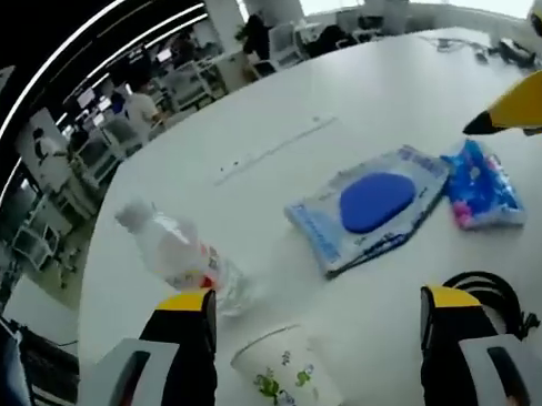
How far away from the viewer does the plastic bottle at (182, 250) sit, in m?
About 0.180 meters.

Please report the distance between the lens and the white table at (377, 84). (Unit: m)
About 0.524 meters.

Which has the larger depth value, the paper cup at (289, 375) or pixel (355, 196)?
Pixel (355, 196).

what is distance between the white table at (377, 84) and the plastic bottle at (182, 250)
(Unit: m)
About 0.603 meters.

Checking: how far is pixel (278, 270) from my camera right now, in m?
About 0.276 meters.

